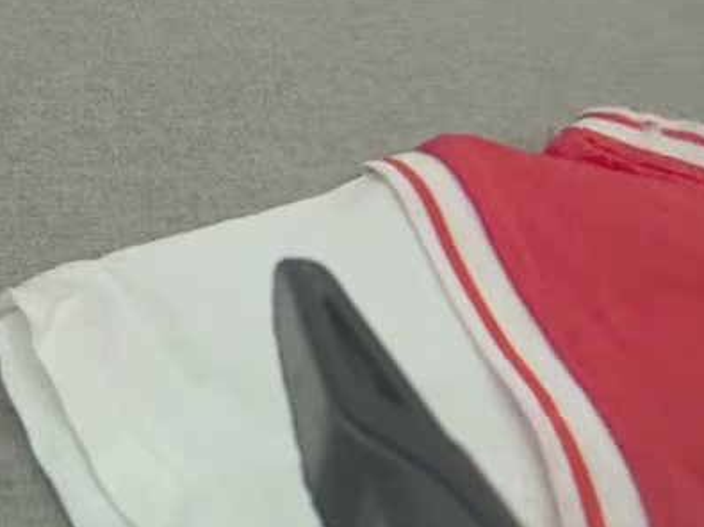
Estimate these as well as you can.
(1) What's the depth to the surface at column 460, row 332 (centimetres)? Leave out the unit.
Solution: 22.2
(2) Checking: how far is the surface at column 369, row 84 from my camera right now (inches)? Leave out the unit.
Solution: 11.9
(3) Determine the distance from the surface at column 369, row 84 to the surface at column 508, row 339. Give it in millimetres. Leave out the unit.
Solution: 113
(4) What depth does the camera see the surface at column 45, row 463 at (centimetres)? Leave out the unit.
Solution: 16.0
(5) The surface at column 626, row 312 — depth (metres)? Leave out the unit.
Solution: 0.244
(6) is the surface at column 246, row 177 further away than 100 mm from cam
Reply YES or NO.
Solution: YES.
